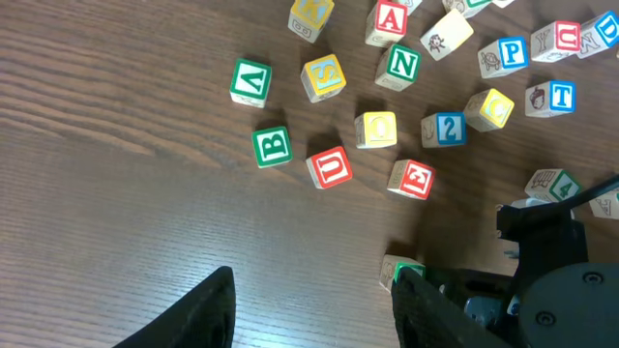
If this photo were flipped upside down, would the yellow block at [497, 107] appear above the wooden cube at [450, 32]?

yes

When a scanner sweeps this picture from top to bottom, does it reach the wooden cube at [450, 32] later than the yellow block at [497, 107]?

no

